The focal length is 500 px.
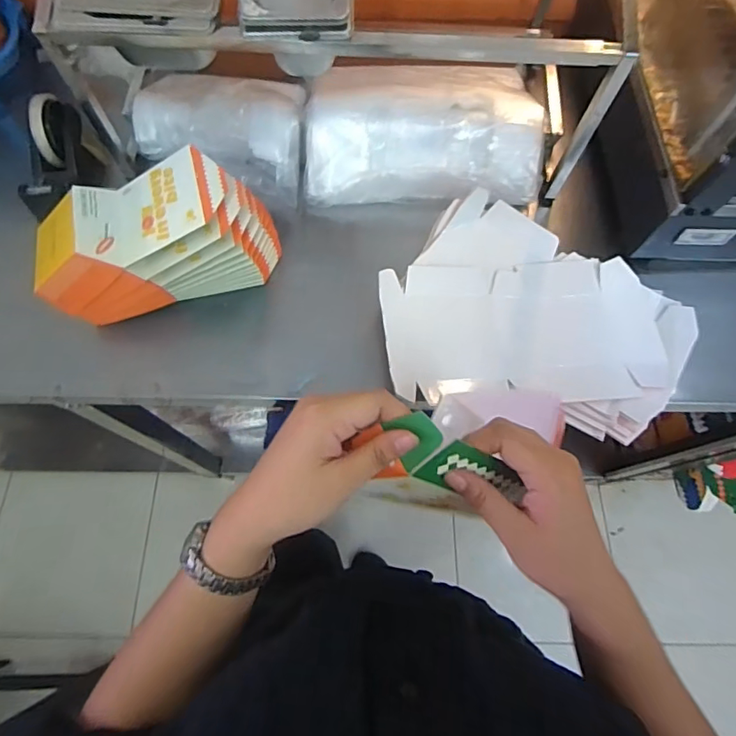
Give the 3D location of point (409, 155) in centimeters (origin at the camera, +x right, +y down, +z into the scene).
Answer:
(5.5, -28.6, 64.9)

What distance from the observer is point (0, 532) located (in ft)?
4.16

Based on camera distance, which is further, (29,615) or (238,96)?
(29,615)

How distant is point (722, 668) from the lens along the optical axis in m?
1.24

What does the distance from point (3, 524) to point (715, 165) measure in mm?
1597

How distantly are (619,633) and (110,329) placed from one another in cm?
58.0

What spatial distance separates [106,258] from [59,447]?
99.9 centimetres

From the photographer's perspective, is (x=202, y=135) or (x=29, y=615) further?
(x=29, y=615)

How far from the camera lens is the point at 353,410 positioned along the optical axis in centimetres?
29.4

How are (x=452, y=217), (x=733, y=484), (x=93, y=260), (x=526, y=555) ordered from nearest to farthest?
(x=526, y=555)
(x=93, y=260)
(x=452, y=217)
(x=733, y=484)

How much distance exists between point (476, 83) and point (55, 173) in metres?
0.56

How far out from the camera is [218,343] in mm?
605

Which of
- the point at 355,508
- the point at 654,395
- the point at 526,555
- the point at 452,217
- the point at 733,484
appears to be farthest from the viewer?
the point at 355,508

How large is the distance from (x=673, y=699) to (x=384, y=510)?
3.134 ft

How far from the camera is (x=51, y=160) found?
60.0 centimetres

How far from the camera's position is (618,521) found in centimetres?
133.3

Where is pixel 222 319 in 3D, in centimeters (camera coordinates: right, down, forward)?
(-18.1, -6.2, 61.3)

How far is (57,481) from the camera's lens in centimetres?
132.7

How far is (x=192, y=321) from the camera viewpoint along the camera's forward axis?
1.994 ft

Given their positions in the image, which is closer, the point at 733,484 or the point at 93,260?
the point at 93,260

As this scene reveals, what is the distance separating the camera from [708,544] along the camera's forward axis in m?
1.30

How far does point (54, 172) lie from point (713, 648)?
163.0 centimetres

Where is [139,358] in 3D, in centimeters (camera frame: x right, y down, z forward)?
(-27.6, -1.3, 59.6)
